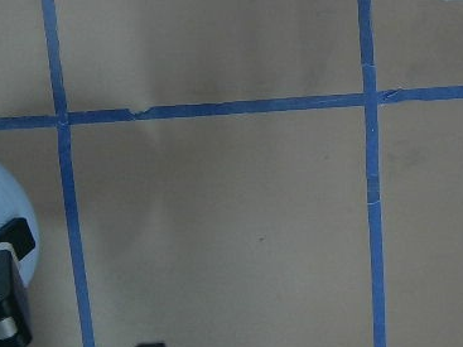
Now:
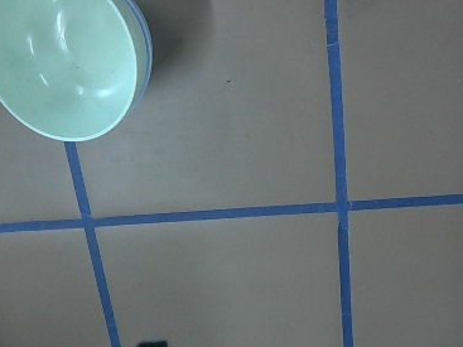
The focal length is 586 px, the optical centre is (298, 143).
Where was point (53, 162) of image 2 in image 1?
[64, 324]
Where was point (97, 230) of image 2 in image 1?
out of view
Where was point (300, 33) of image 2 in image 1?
[340, 191]
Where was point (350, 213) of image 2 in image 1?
out of view
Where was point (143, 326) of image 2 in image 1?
out of view
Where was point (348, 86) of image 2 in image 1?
[390, 247]
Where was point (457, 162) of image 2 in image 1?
out of view
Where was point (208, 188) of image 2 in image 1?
out of view
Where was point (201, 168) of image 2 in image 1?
[226, 333]
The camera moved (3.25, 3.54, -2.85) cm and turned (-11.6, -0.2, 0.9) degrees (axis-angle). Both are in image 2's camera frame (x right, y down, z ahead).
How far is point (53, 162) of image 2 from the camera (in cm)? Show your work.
Match in image 1: (64, 324)
Lens distortion: small
Corrected for the turn = (64, 324) rotated by (11.6, 0.2, -0.9) degrees = (78, 203)
Disparity in y = 203 - 162 = 41 px
Pixels from centre = 203 - 143 = 60 px
Depth = (focal length * move down - pixels from centre * move ahead) / disparity = (586 * 3.54 - 60 * (-2.85)) / 41 = (2074.44 - (-171)) / 41 = 2245.44 / 41 = 54.8 cm
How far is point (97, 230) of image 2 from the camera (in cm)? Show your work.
Match in image 1: out of view, so can't triangulate
Estimated depth ~ 56.6 cm
